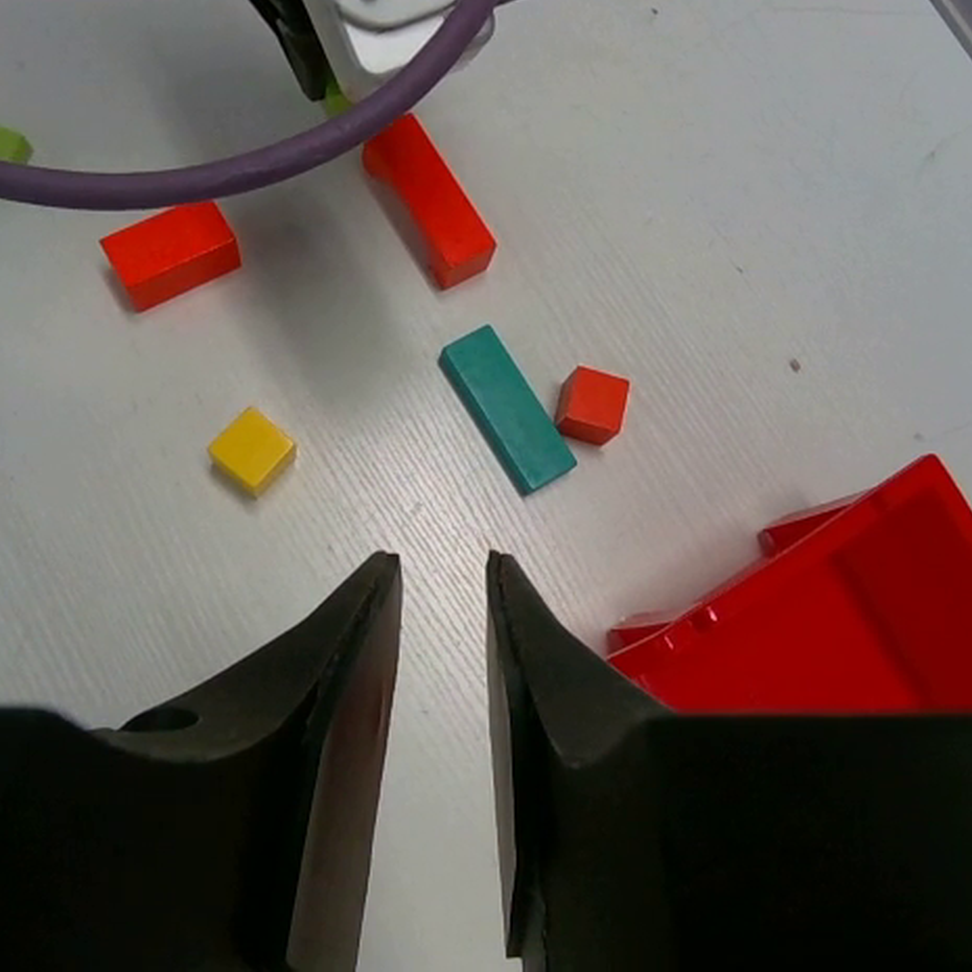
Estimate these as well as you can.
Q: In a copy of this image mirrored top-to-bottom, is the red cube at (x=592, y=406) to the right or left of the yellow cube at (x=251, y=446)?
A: right
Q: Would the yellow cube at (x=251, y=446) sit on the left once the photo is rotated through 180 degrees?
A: no
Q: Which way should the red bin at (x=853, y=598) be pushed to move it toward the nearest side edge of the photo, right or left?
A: right
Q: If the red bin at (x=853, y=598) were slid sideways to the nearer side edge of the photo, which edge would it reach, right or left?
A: right
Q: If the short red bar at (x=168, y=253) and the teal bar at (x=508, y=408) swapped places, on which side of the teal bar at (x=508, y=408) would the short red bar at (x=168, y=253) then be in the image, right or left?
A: right
